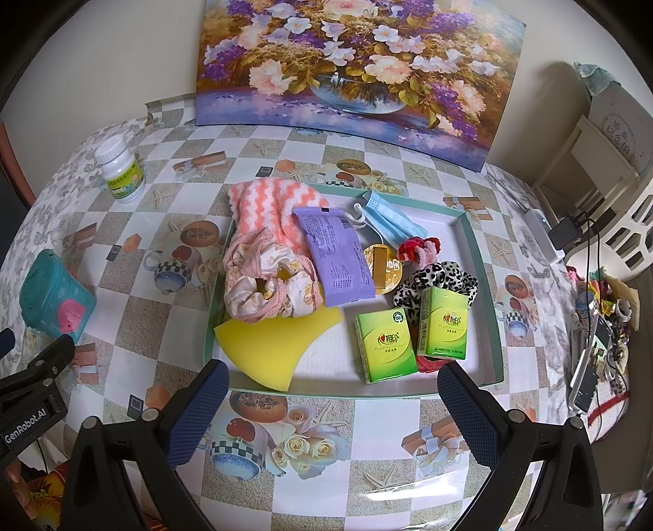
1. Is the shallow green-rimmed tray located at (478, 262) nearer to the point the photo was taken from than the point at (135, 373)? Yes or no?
No
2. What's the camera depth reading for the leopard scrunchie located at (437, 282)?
Approximately 9.5 inches
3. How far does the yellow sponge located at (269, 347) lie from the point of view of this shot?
Approximately 7.2 inches
